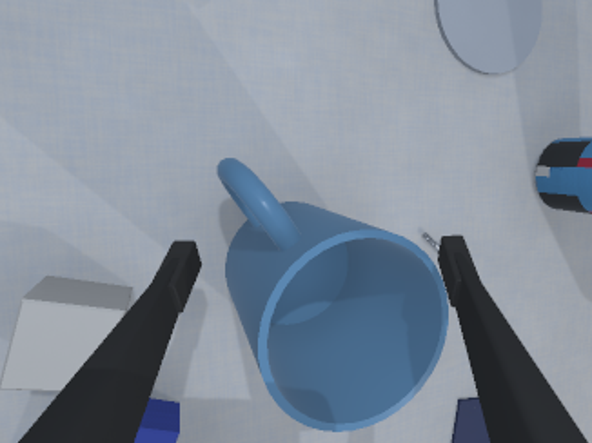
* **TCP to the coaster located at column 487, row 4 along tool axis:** 7 inches.
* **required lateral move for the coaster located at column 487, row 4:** Right.
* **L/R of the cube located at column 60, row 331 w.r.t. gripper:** Left.
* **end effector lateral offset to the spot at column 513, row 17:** Right: 5 inches.
